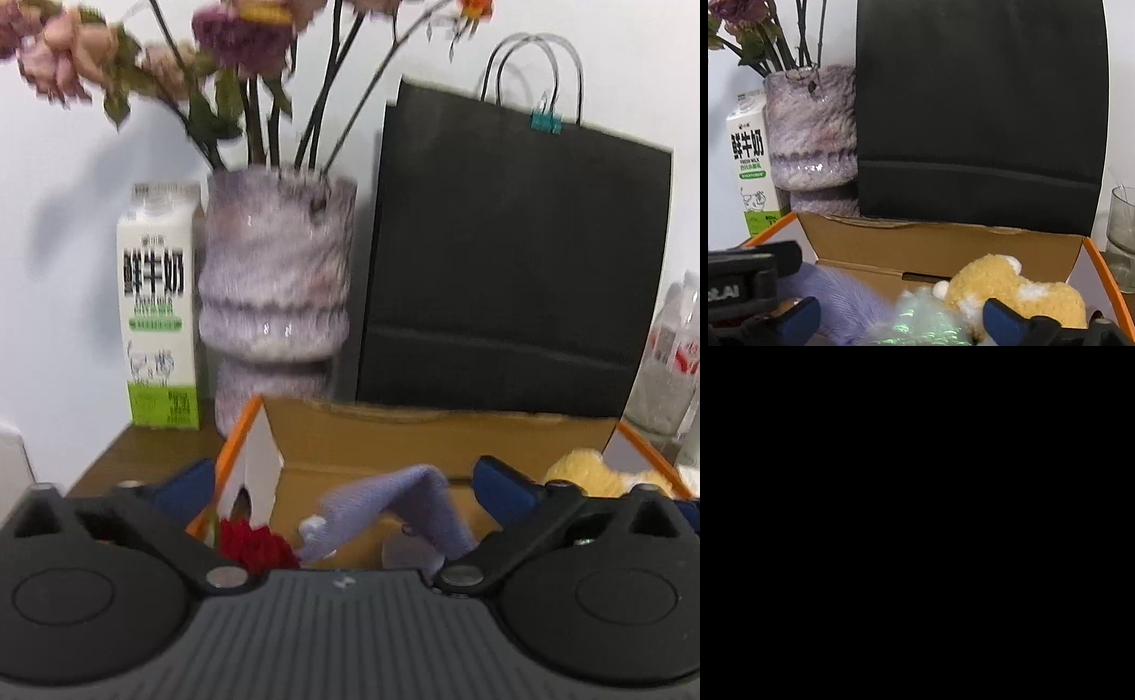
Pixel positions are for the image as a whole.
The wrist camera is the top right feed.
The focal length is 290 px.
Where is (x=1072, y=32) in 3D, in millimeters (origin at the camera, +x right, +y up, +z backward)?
(137, 137, -219)

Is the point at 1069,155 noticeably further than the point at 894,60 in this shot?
No

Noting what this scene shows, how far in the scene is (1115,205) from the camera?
27.4 centimetres

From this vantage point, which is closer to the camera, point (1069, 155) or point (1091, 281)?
point (1091, 281)

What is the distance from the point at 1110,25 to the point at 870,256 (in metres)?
0.441

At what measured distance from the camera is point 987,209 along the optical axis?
0.951 feet

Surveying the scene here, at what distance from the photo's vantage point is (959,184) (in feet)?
0.965

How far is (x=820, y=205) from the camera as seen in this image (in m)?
0.350

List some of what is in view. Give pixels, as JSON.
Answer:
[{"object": "yellow plush", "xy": [1003, 295]}]

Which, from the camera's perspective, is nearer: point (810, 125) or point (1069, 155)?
point (1069, 155)

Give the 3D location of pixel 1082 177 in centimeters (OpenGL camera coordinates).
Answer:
(15.3, 0.3, -24.7)

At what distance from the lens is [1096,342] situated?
0.208ft

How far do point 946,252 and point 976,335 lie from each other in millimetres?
142

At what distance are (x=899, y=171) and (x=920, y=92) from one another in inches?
3.42

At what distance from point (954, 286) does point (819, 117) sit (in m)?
0.234

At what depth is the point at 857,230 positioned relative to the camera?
31.2cm

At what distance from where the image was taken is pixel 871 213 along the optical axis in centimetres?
32.4

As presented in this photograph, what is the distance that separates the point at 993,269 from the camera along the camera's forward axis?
18.3cm
